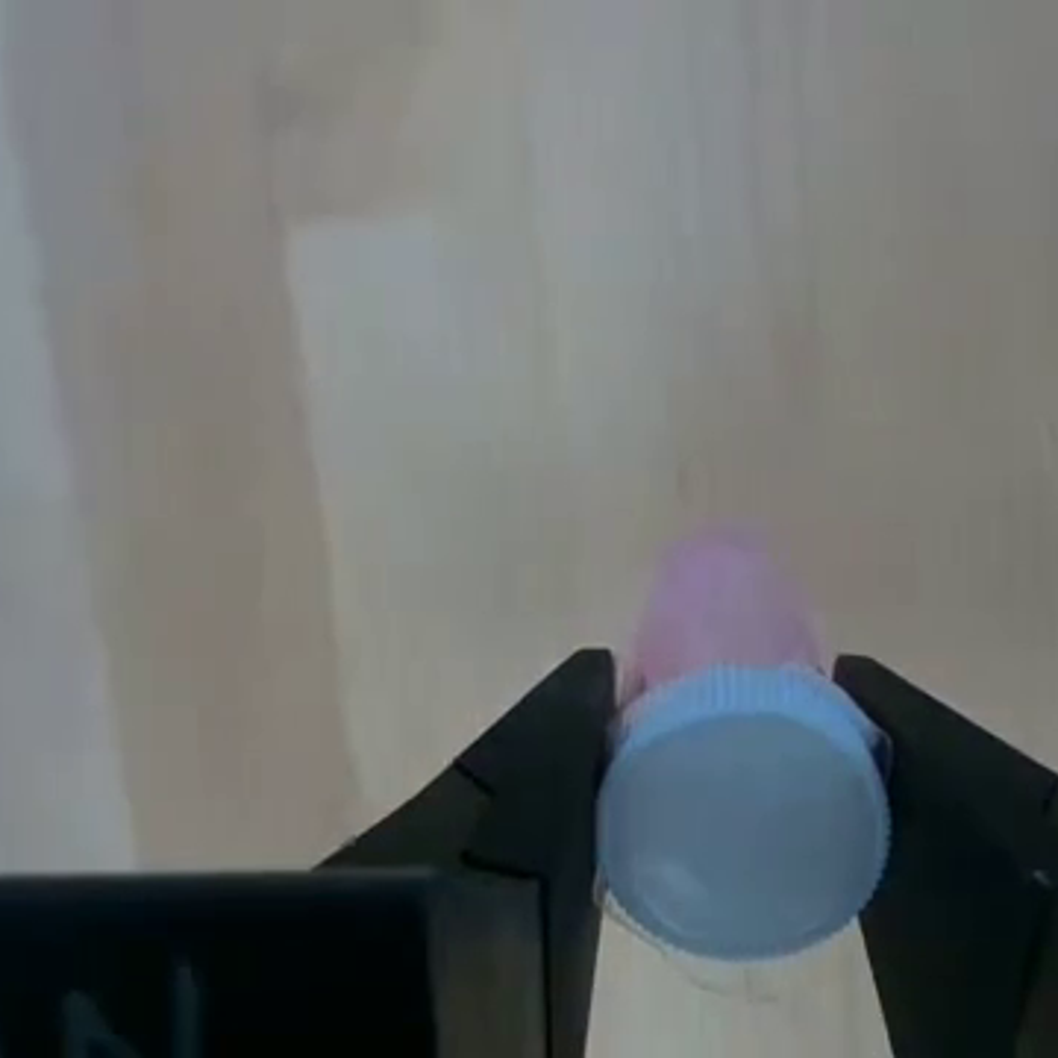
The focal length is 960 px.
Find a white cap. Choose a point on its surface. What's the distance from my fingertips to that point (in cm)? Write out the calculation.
Where the fingertips would meet: at (734, 705), depth ≈ 11.0 cm
White cap: at (745, 821), depth ≈ 7.9 cm
Ahead = object depth - fingertip depth = 7.9 - 11.0 = -3.1 cm
Right of the fingertips ≈ -0.2 cm
Down from the fingertips ≈ 0.4 cm
Total distance = √(ahead² + right² + down²) = √((-3.1)² + (-0.2)² + 0.4²) = 3.1 cm
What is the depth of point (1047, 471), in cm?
16.4
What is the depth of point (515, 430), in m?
0.173
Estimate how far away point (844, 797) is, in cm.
7.8
